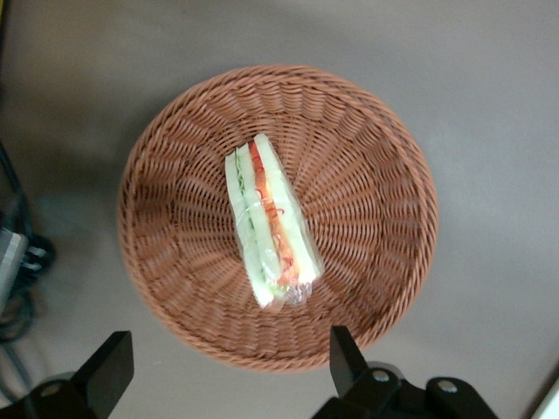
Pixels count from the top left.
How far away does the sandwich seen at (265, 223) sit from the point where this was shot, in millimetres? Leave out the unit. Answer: 263
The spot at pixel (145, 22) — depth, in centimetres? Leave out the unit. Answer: 31.9
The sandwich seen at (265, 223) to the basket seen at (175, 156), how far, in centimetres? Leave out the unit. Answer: 12.4
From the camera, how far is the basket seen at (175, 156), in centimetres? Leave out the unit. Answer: 32.3
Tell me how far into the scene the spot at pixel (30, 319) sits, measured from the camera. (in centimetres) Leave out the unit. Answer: 39.2
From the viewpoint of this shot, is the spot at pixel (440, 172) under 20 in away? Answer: Yes
